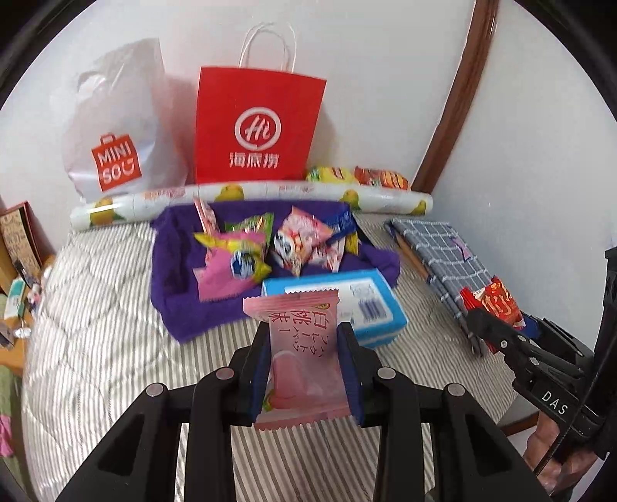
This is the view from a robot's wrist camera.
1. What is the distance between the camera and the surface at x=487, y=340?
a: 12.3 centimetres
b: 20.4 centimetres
a
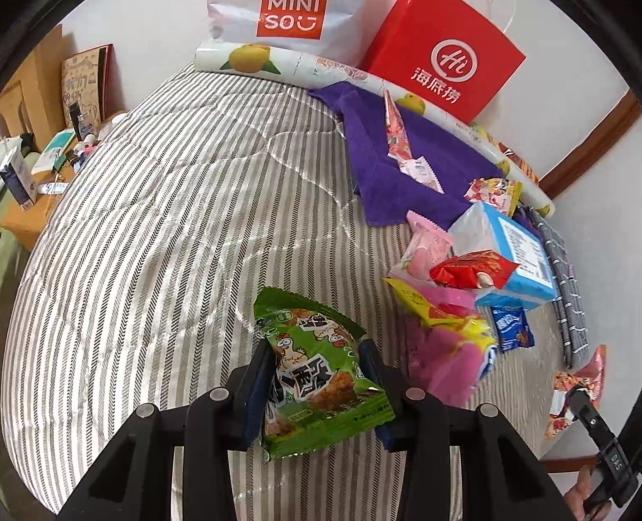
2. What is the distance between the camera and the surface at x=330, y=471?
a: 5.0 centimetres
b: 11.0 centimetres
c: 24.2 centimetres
b
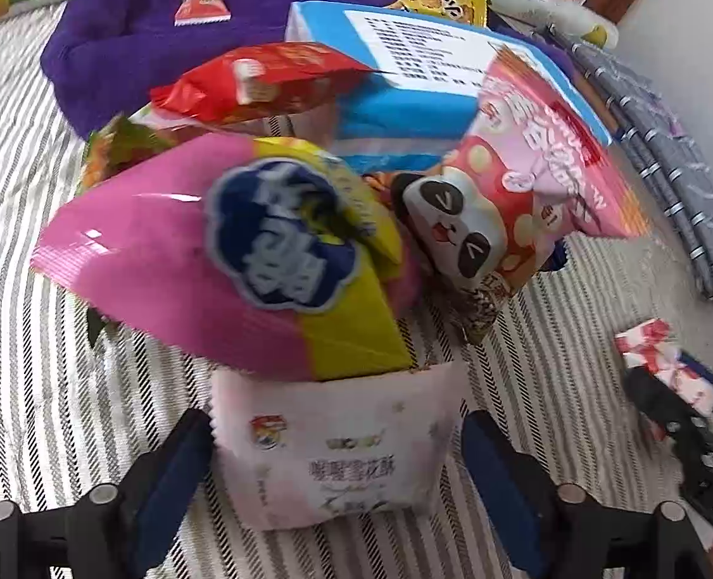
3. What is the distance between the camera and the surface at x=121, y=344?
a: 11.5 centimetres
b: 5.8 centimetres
a
